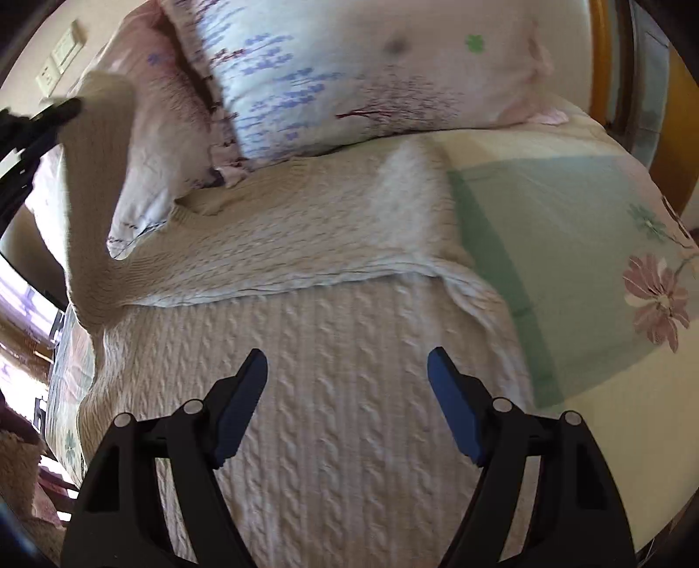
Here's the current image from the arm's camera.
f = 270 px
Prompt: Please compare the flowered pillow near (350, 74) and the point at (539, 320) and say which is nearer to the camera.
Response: the point at (539, 320)

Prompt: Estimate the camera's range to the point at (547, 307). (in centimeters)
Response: around 14.6 centimeters

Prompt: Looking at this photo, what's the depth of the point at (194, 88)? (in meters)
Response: around 0.237 meters

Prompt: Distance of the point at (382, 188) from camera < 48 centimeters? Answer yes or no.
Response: yes

